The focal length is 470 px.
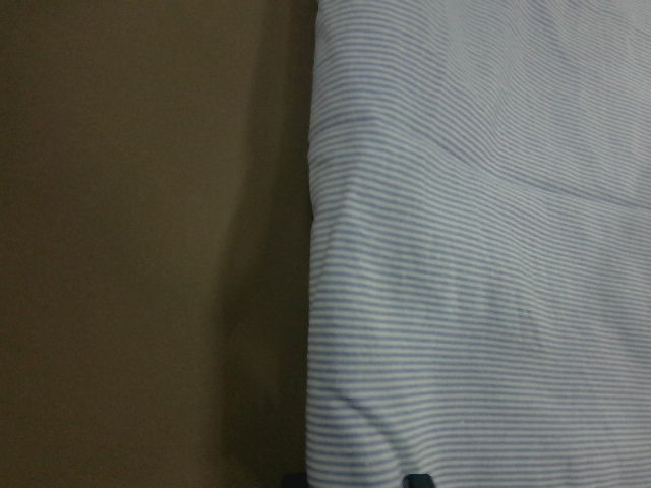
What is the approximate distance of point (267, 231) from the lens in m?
0.166

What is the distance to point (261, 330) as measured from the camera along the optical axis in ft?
0.525

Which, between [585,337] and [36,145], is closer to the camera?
[36,145]

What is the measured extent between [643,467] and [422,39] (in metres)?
0.220

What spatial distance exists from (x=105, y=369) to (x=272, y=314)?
5.3cm

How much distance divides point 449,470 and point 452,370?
3.4 cm

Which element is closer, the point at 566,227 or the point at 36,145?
the point at 36,145

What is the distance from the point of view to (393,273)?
0.527ft

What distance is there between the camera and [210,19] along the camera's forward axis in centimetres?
16.9

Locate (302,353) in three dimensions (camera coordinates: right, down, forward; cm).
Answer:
(-0.8, 3.7, 16.6)

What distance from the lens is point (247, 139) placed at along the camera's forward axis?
0.168 meters

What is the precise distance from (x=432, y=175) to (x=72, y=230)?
0.123 m

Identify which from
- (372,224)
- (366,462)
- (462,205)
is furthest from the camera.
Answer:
(462,205)

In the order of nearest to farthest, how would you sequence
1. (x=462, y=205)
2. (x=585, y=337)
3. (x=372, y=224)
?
(x=372, y=224), (x=462, y=205), (x=585, y=337)

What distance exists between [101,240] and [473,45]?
173 millimetres

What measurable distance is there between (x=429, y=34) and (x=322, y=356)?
0.135 metres

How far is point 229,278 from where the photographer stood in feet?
0.518

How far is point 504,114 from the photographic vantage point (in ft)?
0.709

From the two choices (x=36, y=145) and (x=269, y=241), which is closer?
(x=36, y=145)

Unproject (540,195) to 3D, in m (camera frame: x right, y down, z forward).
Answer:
(0.100, -0.024, 0.220)

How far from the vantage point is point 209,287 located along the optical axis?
154 mm

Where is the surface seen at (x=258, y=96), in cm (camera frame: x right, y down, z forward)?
(-2.5, -5.5, 17.3)

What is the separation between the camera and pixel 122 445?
0.136 metres
